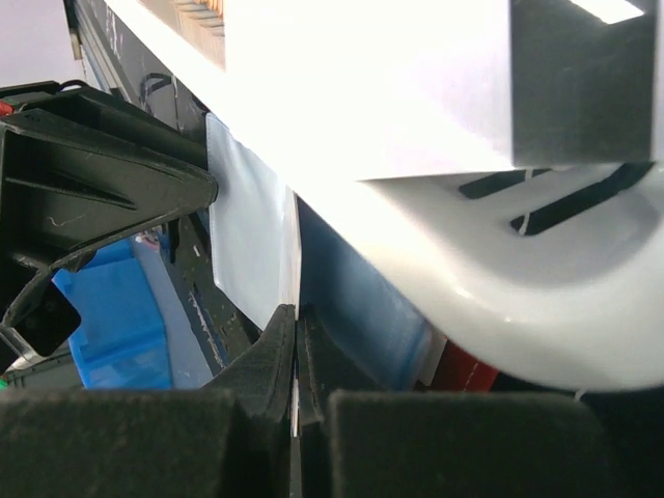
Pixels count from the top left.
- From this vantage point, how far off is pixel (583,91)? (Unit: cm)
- About 4.7 cm.
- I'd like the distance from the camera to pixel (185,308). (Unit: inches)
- About 16.4 in.
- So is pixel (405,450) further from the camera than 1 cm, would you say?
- Yep.
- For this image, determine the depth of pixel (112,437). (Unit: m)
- About 0.030 m.
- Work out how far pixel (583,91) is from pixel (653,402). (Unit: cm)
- About 5.9 cm.
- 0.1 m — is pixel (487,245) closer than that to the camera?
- Yep.
